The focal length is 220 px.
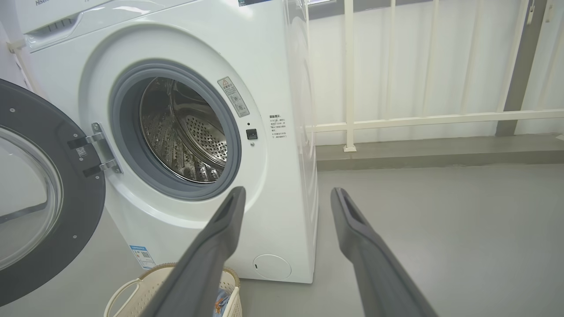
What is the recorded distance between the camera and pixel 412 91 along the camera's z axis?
1175 mm

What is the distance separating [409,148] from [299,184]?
3.470 feet

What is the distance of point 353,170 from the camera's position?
4.128ft

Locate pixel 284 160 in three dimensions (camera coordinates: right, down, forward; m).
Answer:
(0.006, -0.032, 0.447)

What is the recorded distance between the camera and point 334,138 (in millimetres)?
1399

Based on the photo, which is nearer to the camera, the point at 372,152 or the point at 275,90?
the point at 275,90

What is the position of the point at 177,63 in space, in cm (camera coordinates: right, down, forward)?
(-20.5, -22.1, 42.3)

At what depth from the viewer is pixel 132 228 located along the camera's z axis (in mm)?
648

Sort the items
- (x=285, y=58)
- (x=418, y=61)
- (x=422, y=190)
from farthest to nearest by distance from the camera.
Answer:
(x=418, y=61), (x=422, y=190), (x=285, y=58)

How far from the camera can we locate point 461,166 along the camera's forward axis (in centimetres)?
111.2

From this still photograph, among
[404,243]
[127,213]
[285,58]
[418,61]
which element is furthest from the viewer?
[418,61]

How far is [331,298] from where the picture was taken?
589mm

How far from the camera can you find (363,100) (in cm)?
126.1

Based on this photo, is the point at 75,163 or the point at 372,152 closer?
the point at 75,163

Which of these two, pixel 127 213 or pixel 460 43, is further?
pixel 460 43

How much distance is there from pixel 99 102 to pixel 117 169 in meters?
0.172

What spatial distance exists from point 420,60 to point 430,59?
0.070 m

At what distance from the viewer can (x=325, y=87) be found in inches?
50.25

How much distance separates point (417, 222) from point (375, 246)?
882 millimetres

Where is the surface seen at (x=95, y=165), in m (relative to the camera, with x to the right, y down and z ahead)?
(-0.459, -0.026, 0.525)

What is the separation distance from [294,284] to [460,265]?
490 mm

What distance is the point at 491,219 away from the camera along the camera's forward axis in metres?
0.755

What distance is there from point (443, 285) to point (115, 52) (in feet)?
3.164
